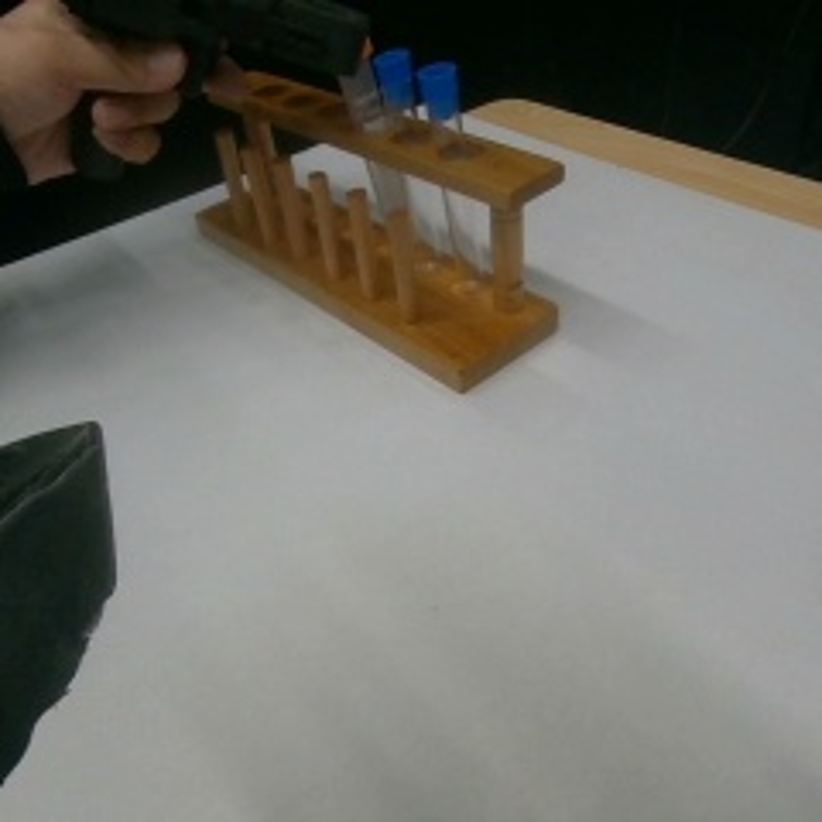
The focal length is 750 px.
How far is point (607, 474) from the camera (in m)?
0.292
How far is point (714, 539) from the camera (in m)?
0.264
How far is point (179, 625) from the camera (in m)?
0.259
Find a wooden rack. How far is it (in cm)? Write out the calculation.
Pixel: (453, 320)
Endpoints: (349, 325), (410, 121)
Apparent size = sqrt((410 - 349)**2 + (325 - 121)**2) = 213 px
Real size ~ 10.1 cm
Distance = focal length * real size / apparent size = 750 * 10.1 / 213 = 35.6 cm
